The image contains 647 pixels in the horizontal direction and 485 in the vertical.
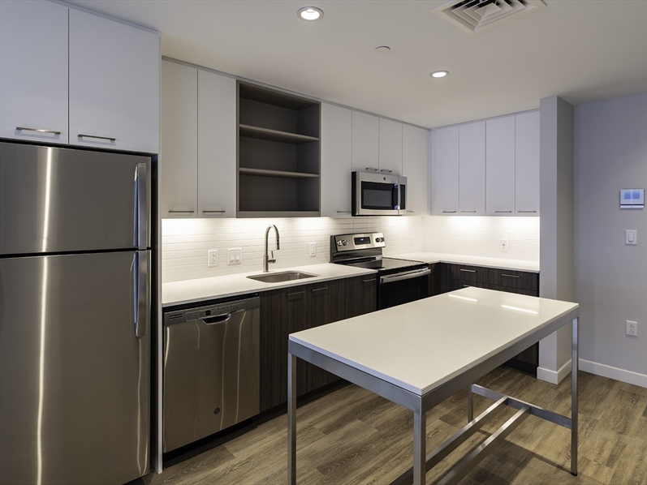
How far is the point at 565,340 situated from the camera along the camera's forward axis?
3530 millimetres

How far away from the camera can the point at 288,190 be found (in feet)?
11.9

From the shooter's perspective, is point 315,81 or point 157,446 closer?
point 157,446

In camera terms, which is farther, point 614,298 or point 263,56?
point 614,298

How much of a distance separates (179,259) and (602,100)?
3.78m

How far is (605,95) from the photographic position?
3.30m

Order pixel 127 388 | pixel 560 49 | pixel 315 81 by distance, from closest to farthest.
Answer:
pixel 127 388 → pixel 560 49 → pixel 315 81

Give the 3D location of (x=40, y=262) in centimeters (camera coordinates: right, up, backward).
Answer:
(-127, -9, -179)

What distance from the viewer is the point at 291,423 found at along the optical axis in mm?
1719

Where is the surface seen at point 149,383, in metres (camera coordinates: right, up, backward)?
(-0.95, -0.77, -2.16)

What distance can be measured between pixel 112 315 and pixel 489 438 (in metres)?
2.03

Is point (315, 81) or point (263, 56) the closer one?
point (263, 56)

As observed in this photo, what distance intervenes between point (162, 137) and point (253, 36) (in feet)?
2.78

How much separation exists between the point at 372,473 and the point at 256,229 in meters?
2.00

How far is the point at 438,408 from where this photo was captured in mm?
2919

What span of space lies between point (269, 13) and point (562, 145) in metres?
2.79

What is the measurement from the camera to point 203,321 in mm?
2348

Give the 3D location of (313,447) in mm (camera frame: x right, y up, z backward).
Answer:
(-61, -1279, -2473)

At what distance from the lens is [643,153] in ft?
10.7

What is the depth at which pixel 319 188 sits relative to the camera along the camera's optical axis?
136 inches

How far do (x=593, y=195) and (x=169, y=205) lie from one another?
140 inches

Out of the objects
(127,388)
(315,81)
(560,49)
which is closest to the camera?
(127,388)

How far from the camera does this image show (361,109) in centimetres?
377
